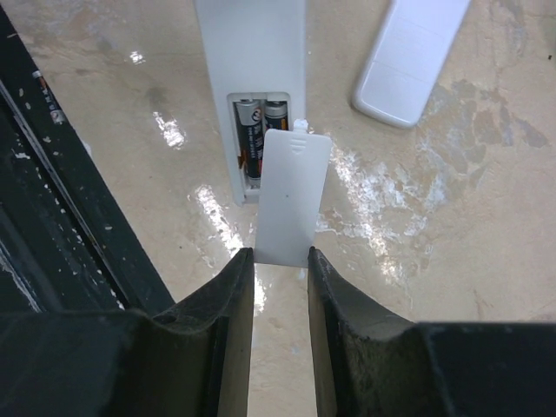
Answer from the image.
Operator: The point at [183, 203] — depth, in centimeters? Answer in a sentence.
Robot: From the viewpoint of this photo, the point at [183, 203] is 28.0 cm away.
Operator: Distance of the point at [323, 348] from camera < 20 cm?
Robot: Yep
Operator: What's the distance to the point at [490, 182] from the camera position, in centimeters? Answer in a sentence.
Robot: Seen from the camera, the point at [490, 182] lies at a depth of 28.0 cm.
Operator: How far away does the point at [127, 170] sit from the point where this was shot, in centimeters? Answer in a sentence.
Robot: From where the picture was taken, the point at [127, 170] is about 27.6 cm away.
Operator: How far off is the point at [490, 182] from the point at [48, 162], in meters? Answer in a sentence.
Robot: The point at [48, 162] and the point at [490, 182] are 0.364 m apart.
